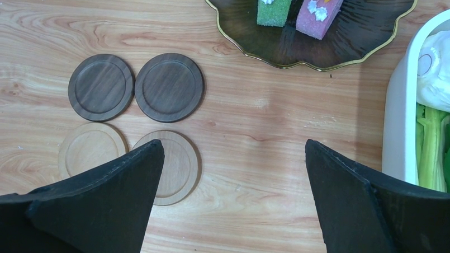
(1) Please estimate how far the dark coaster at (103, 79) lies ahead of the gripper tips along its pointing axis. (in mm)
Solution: 155 mm
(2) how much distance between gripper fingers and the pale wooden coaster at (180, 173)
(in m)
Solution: 0.158 m
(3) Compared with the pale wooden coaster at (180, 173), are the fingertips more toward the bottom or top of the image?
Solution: Top
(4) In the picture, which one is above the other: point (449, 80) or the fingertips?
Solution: Point (449, 80)
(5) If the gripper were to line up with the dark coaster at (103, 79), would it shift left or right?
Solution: Left
